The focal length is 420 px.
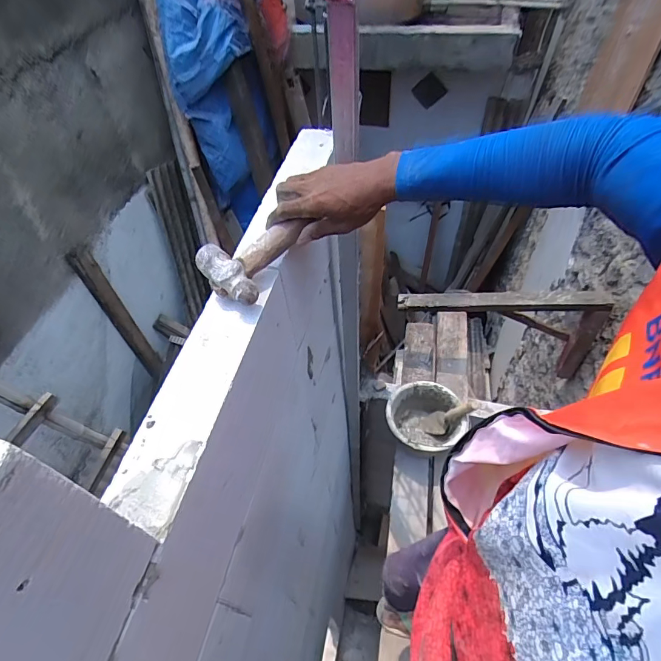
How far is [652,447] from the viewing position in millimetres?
195

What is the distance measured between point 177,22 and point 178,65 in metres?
0.193

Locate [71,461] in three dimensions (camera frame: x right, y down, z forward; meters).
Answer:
(-1.288, 0.654, 2.105)

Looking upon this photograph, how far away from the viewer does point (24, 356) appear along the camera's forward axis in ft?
6.172

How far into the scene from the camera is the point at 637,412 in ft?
0.708

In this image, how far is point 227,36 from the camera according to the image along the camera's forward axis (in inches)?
82.95

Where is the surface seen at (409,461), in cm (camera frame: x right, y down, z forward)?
(26.8, 44.8, 144.3)

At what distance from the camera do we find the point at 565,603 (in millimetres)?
241

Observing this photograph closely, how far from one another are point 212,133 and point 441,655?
2470 mm

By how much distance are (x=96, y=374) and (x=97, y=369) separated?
1.19 inches

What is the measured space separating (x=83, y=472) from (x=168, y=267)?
4.136ft

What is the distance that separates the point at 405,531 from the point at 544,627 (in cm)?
120.7

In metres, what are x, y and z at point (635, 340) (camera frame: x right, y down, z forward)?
(0.192, 0.006, 0.267)

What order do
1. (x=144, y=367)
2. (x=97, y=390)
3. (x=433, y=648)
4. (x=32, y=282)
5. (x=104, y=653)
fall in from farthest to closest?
1. (x=144, y=367)
2. (x=97, y=390)
3. (x=32, y=282)
4. (x=433, y=648)
5. (x=104, y=653)

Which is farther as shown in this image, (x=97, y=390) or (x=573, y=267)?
(x=97, y=390)

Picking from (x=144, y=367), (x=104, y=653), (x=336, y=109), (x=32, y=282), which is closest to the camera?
(x=104, y=653)

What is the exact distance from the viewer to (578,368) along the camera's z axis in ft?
5.205

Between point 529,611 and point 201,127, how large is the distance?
2.511 metres

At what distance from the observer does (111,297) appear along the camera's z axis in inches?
90.08

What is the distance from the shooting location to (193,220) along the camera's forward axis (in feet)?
8.558

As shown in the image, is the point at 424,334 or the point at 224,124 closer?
the point at 424,334

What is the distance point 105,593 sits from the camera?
29.9 centimetres

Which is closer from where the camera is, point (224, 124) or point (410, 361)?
point (410, 361)
